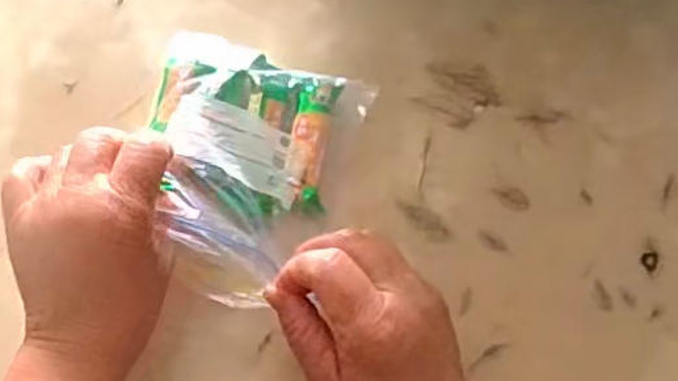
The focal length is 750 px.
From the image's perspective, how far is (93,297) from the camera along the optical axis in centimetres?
32.5

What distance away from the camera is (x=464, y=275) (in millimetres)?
426

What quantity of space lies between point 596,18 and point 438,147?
0.133m

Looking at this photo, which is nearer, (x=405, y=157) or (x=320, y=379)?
(x=320, y=379)

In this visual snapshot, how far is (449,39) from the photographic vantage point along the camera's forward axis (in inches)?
19.03

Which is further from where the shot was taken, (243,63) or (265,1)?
(265,1)

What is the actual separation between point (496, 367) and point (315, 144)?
15.3cm

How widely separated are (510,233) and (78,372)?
248mm

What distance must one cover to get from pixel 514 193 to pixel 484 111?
0.176 feet

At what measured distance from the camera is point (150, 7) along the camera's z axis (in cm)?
47.6

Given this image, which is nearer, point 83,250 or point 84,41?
point 83,250

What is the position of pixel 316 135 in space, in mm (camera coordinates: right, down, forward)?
(-13, -30, 423)

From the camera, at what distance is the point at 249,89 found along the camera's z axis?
1.411ft

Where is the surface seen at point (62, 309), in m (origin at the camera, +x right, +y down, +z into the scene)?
(-0.125, 0.054, 0.326)

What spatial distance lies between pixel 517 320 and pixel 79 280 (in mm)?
232

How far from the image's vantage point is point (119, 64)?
45.8cm

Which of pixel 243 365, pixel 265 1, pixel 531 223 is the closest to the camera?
pixel 243 365

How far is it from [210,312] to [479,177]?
6.81 inches

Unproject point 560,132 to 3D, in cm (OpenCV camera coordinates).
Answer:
(12.7, -3.3, 46.6)

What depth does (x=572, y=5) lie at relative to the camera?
19.59 inches

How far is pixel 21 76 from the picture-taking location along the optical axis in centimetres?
44.9

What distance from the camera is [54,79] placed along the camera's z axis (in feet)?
1.473

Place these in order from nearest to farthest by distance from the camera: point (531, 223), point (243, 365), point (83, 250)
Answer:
point (83, 250), point (243, 365), point (531, 223)
